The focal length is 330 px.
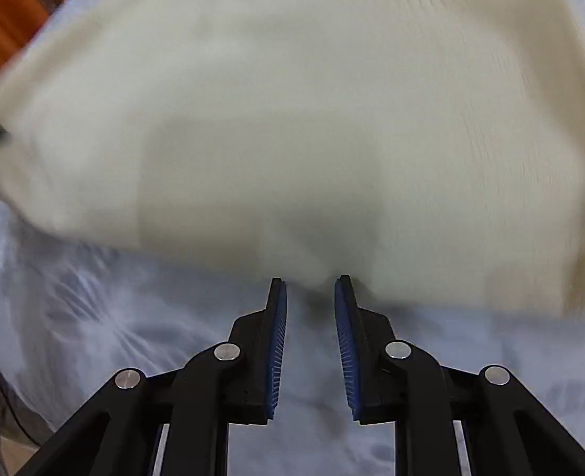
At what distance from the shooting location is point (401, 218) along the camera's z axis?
0.119 m

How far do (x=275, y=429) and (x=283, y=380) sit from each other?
0.023 m

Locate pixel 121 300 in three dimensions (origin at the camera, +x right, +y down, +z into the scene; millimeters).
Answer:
(-90, 34, 154)

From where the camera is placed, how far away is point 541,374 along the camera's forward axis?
9.7 cm

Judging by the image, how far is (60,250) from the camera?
0.177 metres

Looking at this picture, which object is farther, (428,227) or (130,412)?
(428,227)

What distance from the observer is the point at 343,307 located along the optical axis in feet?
0.341

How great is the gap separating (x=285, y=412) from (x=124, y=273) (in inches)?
4.20

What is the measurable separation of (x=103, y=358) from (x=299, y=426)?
108mm

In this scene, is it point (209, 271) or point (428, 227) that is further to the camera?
point (209, 271)

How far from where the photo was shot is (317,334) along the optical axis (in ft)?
0.417

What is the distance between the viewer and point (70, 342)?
0.154 m

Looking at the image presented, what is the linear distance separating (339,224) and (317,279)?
0.023m

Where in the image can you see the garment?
(307,118)

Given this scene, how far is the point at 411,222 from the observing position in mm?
118

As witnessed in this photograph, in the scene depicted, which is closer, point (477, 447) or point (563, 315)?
point (477, 447)

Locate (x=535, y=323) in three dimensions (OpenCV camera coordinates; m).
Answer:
(0.099, 0.038, 0.105)

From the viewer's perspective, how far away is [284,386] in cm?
12.4
